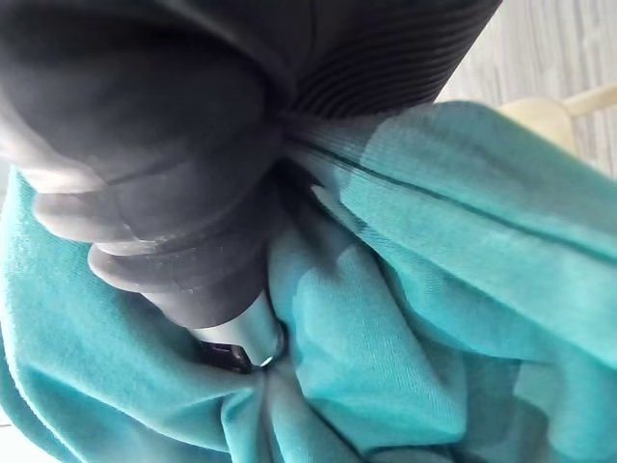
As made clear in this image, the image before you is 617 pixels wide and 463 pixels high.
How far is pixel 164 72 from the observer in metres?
0.041

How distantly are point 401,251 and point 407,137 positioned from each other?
27 millimetres

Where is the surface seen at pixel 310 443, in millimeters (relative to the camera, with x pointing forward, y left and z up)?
(81, -3, -55)

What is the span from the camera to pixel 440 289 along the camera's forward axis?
6.6cm

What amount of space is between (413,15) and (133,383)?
0.113m

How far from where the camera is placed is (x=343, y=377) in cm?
8.0

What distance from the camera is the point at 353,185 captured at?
0.197 feet

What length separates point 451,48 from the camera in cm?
7.9

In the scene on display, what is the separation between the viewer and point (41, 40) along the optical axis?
29 millimetres

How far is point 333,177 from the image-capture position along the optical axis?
0.061 meters

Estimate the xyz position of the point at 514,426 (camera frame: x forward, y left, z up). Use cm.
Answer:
(7.5, -5.5, -4.7)

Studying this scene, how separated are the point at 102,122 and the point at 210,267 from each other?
0.036m

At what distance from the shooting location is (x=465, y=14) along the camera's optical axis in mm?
77

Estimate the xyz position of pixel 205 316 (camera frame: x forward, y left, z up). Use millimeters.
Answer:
(71, 23, -18)

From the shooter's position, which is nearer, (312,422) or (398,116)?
(398,116)

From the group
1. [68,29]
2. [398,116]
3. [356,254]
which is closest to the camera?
[68,29]

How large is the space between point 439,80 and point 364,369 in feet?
0.282

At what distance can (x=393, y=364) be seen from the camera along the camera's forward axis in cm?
7.4

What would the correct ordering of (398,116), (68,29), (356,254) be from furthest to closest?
(356,254) > (398,116) > (68,29)

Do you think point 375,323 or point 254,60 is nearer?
point 254,60

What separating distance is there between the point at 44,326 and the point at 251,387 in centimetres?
5.7

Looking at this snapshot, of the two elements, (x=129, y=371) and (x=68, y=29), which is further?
(x=129, y=371)

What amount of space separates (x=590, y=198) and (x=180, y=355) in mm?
95
